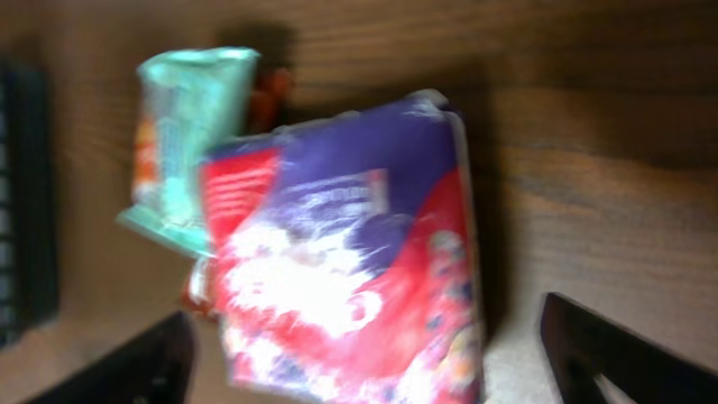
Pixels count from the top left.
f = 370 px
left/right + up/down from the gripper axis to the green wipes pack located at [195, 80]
The gripper should go 3.3 inches left and 2.0 inches up.

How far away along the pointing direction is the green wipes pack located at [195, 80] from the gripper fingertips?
4.9 inches forward.

